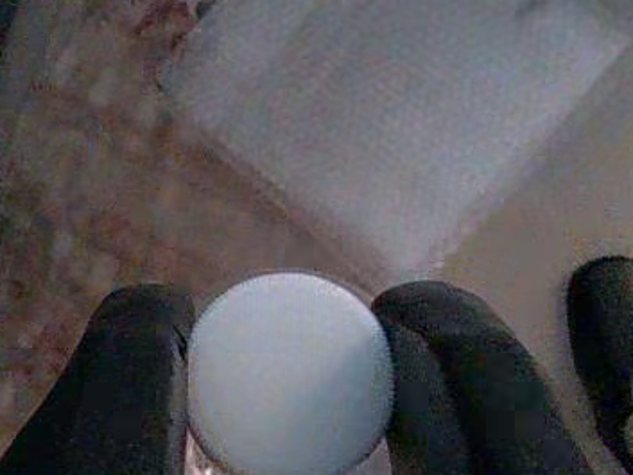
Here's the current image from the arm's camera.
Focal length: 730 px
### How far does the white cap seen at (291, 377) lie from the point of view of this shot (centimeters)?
8.6

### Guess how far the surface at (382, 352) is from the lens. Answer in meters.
0.088

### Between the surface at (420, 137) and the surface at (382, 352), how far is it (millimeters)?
563

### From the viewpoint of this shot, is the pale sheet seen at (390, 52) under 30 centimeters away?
no

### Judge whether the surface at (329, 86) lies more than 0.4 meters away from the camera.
yes

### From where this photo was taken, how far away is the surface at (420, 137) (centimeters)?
63.7

